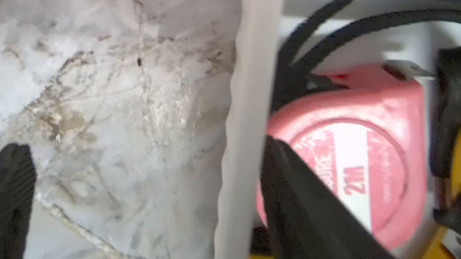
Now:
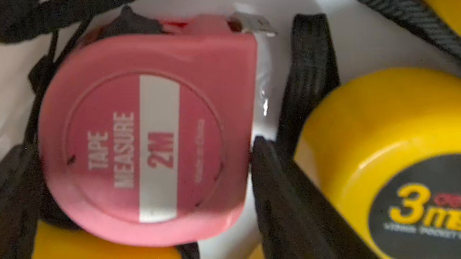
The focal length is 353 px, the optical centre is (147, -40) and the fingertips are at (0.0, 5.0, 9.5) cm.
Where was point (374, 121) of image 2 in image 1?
out of view
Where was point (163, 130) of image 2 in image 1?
[355, 164]
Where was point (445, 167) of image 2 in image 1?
out of view
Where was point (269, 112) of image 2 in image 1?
[429, 134]
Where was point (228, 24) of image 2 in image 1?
[390, 74]
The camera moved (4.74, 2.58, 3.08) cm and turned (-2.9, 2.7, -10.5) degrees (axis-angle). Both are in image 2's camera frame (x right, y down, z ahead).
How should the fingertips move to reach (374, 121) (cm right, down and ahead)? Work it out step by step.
In image 1: out of view, so can't triangulate
Estimated depth ≈ 8.7 cm
Right of the camera ≈ 5.6 cm
Down from the camera ≈ 3.7 cm
Offset = (right, down, depth) − fingertips = (5.6, 3.7, 8.7) − (0.0, 5.0, 9.5) = (5.6, -1.3, -0.8) cm
Between the fingers? no
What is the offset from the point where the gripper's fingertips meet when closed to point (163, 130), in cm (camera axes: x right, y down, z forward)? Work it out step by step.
In image 1: (355, 164)
Lens distortion: small
Without the rotation = (355, 164) rotated by (2.9, -2.7, 10.5) degrees = (291, 167)
Shift in x = 291 − 163 = 128 px
Pixels from centre = 291 − 147 = 144 px
Depth = (focal length × move right − pixels from centre × move ahead) / shift = (353 × 4.74 − 144 × 3.08) / 128 = (1673.22 − 443.52) / 128 = 1229.7 / 128 = 9.6 cm
Right of the camera ≈ 0.4 cm
Down from the camera ≈ 4.3 cm
Offset = (right, down, depth) − fingertips = (0.4, 4.3, 9.6) − (0.0, 5.0, 9.5) = (0.4, -0.7, 0.1) cm
Between the fingers? yes
